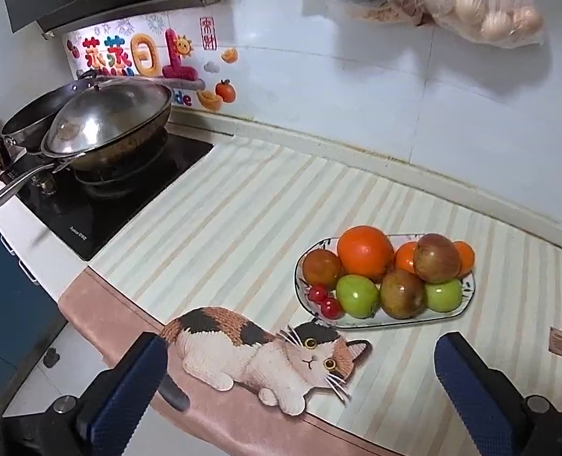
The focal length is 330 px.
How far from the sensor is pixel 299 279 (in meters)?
0.461

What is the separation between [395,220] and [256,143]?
37.5cm

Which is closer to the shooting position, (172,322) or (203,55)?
(172,322)

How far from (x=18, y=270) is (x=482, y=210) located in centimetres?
149.5

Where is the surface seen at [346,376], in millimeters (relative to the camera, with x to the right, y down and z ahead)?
(82, 190, 384)

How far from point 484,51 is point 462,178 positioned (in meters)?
0.257

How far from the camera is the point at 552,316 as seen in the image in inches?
15.57

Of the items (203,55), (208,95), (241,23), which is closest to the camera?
(241,23)

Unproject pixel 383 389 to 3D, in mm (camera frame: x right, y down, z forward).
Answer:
(128, 206, 366)

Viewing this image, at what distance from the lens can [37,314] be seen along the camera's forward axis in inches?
43.57

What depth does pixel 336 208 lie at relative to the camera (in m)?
0.594

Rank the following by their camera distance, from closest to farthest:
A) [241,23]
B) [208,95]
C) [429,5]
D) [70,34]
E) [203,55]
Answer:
[429,5]
[241,23]
[203,55]
[208,95]
[70,34]

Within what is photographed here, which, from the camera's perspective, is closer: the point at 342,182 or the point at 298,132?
the point at 342,182

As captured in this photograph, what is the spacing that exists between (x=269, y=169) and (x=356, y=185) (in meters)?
0.185

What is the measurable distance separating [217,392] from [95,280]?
0.303 metres

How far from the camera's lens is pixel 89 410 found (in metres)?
0.066

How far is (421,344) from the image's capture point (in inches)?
15.81

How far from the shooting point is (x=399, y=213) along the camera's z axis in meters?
0.578

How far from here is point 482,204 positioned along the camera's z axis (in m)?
0.554

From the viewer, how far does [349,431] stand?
0.333 m

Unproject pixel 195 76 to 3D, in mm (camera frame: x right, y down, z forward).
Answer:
(-218, -380, 740)

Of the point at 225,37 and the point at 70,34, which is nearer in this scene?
the point at 225,37

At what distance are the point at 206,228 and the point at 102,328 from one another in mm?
253
